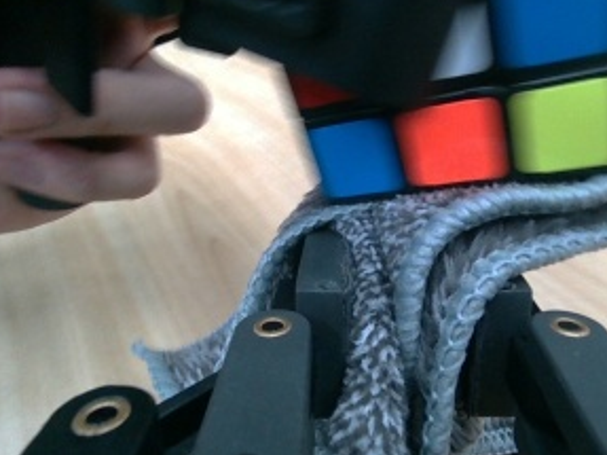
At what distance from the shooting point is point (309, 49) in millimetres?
69

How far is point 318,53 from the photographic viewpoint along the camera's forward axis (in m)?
0.069

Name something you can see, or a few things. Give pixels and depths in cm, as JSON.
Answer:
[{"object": "cube", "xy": [460, 132], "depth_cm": 7.6}, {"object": "cloth", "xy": [502, 238], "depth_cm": 7.1}]

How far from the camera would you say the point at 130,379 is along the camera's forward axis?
0.650ft

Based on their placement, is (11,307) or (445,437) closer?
(445,437)

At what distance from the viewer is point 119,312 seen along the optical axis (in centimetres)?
22.5

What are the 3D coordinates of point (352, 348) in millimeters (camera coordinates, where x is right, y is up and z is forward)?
(8, -20, 75)

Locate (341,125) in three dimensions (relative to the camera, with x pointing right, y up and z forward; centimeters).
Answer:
(0.7, 1.8, 8.2)

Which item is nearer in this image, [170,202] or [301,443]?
[301,443]

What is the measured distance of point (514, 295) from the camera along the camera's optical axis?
69 millimetres

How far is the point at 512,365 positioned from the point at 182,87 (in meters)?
0.124

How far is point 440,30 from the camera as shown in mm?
65

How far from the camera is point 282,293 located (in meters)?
0.090

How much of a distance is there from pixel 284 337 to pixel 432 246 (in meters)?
0.027

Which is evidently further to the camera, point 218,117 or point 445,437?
point 218,117

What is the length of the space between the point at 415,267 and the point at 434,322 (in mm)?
11

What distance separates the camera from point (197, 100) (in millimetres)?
151

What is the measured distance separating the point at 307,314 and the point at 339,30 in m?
0.043
